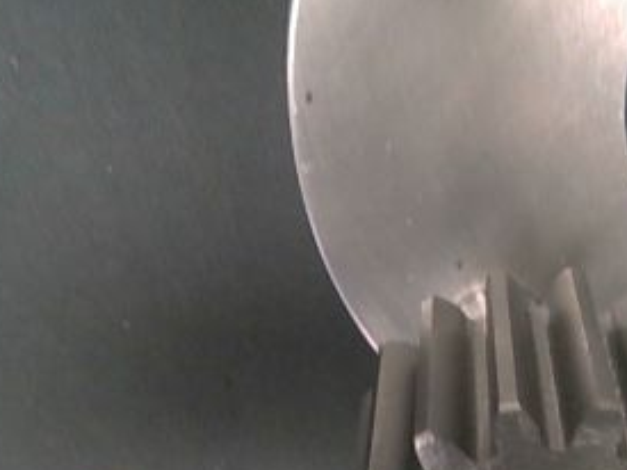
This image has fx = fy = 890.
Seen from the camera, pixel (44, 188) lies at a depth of 122 mm.
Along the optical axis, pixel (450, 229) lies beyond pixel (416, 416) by 31 mm.
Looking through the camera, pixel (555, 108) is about 114 mm away.
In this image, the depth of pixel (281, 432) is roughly 140 mm.
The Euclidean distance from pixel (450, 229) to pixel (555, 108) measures 20 mm.
